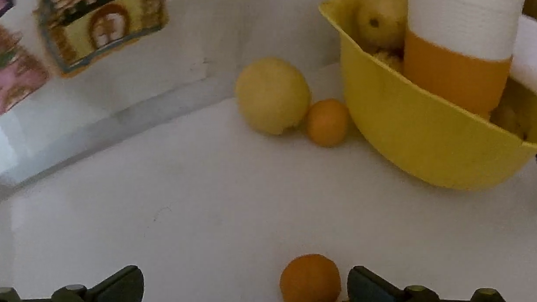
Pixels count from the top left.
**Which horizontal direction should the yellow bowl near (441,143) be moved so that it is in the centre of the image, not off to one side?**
left

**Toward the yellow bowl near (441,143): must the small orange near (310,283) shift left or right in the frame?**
right

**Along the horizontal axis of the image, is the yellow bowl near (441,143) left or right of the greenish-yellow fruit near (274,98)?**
right

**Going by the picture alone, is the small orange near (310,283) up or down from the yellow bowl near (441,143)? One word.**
down

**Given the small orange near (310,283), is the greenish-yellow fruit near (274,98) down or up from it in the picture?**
up

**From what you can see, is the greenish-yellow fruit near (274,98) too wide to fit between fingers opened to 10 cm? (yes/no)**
no

